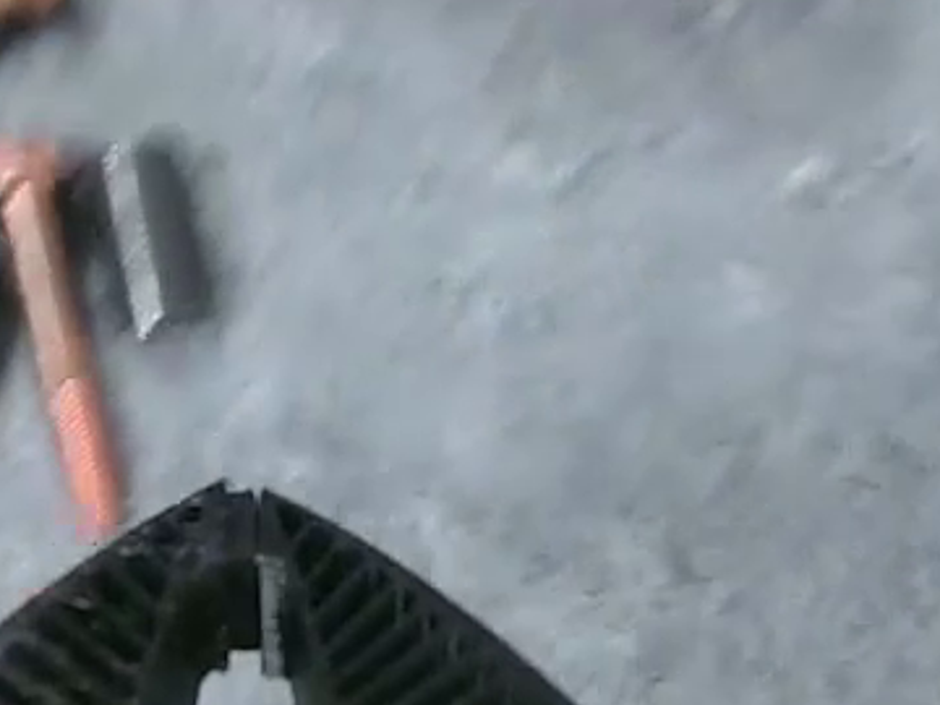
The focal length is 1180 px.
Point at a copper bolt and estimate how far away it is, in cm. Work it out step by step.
Location: (19, 171)
Opposite edges: (11, 142), (86, 531)
Size in the image = sqrt((86 - 11)^2 + (531 - 142)^2) = 396 px
Actual size: about 7.0 cm
Depth = focal length * actual size / size in the image = 1180 * 7.0 / 396 = 20.9 cm
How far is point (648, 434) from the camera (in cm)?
22.6
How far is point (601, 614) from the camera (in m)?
0.228
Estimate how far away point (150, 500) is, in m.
0.217
